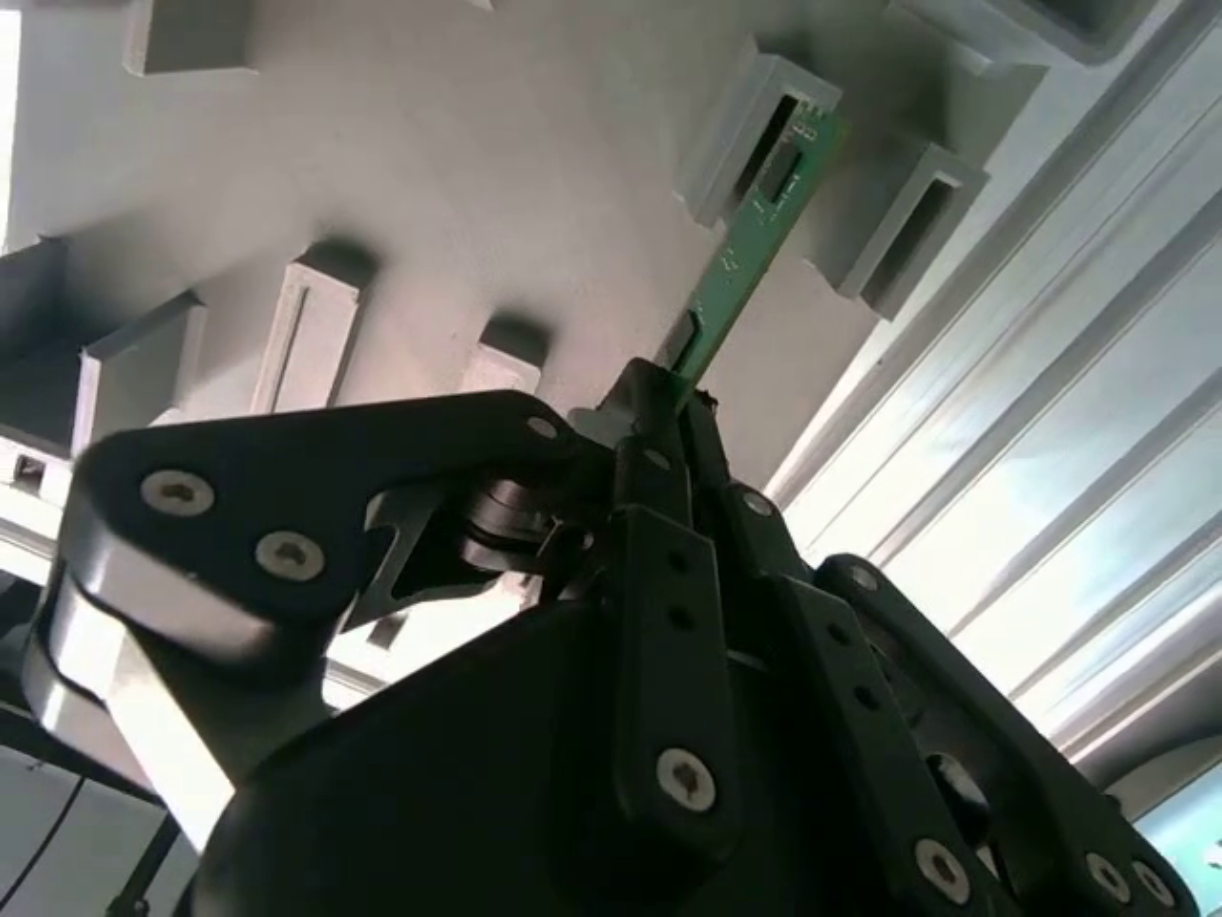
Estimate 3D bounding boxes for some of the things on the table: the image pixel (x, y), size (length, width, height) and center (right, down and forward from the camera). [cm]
- gray plastic slot holder: [760, 83]; [3.6, 1.7, 2.1]; [2.8, -6.9, 16.4] cm

